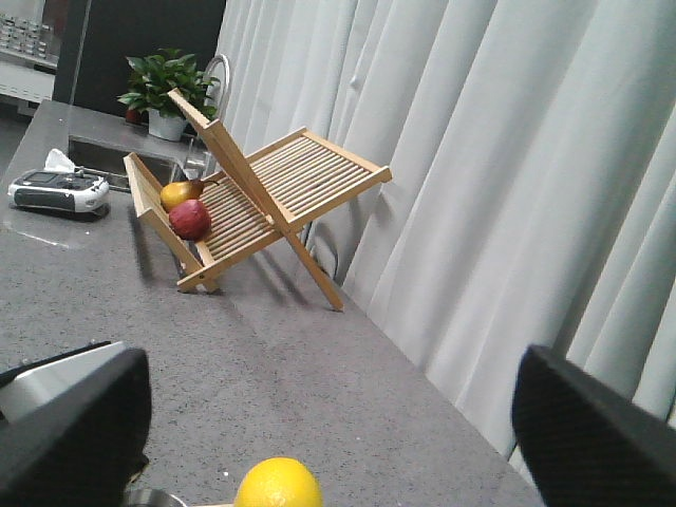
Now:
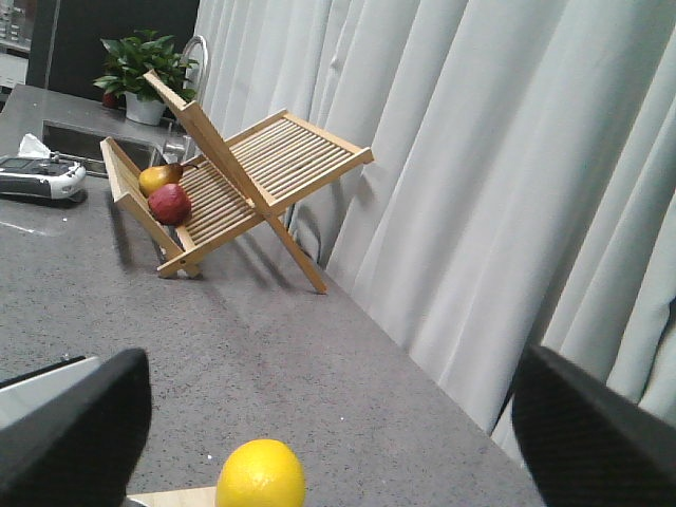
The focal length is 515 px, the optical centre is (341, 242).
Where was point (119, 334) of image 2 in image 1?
[139, 347]
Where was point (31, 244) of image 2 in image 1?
[55, 257]
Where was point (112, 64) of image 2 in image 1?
[136, 82]
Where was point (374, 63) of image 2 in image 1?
[394, 84]
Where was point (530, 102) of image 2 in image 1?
[550, 125]
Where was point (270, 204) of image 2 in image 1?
[289, 221]
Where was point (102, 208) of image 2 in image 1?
[125, 222]
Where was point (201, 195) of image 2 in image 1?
[220, 211]
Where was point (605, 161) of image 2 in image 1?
[627, 184]
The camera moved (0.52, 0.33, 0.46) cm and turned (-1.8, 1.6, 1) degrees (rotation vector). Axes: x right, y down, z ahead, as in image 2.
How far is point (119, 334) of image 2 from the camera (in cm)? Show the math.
Same point in image 1: (139, 347)
Lens distortion: small
Corrected for the turn = (139, 347) rotated by (1.8, -1.6, -1) degrees = (125, 335)
Shift in x = 125 - 119 = 6 px, too small to triangulate
Depth ~ 62.9 cm
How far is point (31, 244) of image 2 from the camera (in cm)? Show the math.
Same point in image 1: (55, 257)
Lens distortion: small
Corrected for the turn = (55, 257) rotated by (1.8, -1.6, -1) degrees = (36, 246)
Shift in x = 36 - 31 = 5 px, too small to triangulate
Depth ~ 78.5 cm
